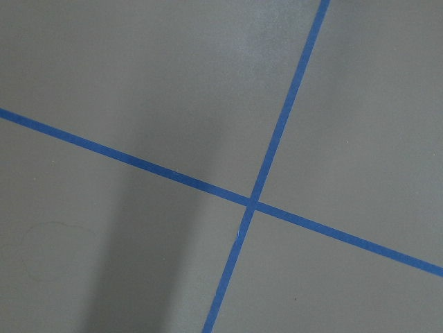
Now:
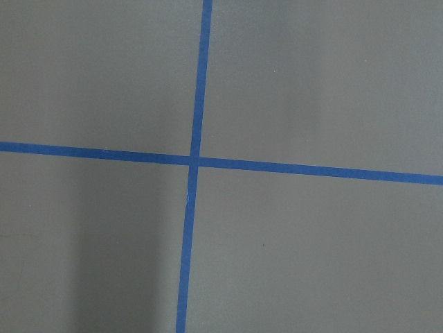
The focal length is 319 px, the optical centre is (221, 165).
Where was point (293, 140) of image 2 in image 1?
[348, 209]
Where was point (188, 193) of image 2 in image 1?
[239, 232]
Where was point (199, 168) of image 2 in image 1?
[255, 211]
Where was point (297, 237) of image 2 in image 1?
[328, 300]
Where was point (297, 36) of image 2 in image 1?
[376, 115]
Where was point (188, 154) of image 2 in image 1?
[248, 196]
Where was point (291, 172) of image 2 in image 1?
[339, 238]
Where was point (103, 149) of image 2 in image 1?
[174, 171]
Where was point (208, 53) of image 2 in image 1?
[290, 110]
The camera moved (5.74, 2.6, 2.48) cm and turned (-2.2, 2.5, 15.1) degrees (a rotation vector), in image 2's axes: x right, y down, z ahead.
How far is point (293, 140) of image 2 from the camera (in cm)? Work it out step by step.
In image 1: (348, 209)
Lens distortion: small
With the camera's turn undone = (348, 209) rotated by (2.2, -2.5, -15.1) degrees = (337, 164)
Shift in x = 337 − 293 = 44 px
Pixels from centre = 337 − 221 = 116 px
Depth = (focal length × move right − pixels from centre × move ahead) / shift = (319 × 5.74 − 116 × 2.48) / 44 = (1831.06 − 287.68) / 44 = 1543.38 / 44 = 35.1 cm
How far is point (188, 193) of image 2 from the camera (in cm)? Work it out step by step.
In image 1: (239, 232)
Lens distortion: small
With the camera's turn undone = (239, 232) rotated by (2.2, -2.5, -15.1) degrees = (240, 214)
Shift in x = 240 − 188 = 52 px
Pixels from centre = 240 − 221 = 19 px
Depth = (focal length × move right − pixels from centre × move ahead) / shift = (319 × 5.74 − 19 × 2.48) / 52 = (1831.06 − 47.12) / 52 = 1783.94 / 52 = 34.3 cm
